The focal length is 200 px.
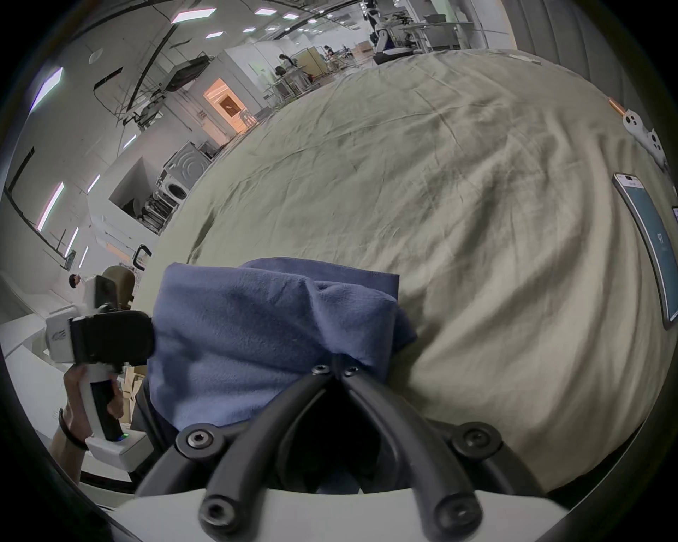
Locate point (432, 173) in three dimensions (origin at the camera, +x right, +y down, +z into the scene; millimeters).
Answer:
(77, -81, 141)

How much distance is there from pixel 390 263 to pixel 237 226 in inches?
9.00

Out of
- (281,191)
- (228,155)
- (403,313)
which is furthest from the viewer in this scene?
(228,155)

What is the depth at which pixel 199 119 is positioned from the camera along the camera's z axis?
14.455 ft

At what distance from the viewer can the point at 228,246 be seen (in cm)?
24.3

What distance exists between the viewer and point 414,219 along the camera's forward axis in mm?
132

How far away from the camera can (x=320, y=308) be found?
0.334 ft

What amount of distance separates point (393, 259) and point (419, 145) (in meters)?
0.13

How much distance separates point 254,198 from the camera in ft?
0.89

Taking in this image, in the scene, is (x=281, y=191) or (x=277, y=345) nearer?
(x=277, y=345)

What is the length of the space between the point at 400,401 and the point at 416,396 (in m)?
0.03

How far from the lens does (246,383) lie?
0.11 metres

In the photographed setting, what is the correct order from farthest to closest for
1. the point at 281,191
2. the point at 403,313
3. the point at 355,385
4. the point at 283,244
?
the point at 281,191 > the point at 283,244 > the point at 403,313 > the point at 355,385

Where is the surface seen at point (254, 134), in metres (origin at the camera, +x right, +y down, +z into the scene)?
(-0.342, -0.551, 0.640)

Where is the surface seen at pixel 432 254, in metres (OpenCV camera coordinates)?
(0.057, -0.010, 0.114)

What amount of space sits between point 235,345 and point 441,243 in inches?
5.76

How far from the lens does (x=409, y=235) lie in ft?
0.42

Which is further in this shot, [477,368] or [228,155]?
[228,155]

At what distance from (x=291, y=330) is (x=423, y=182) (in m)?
0.15

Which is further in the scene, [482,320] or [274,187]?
[274,187]

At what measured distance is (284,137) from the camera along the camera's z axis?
14.64 inches

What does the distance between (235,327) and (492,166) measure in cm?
22.6

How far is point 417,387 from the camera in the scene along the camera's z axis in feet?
0.29
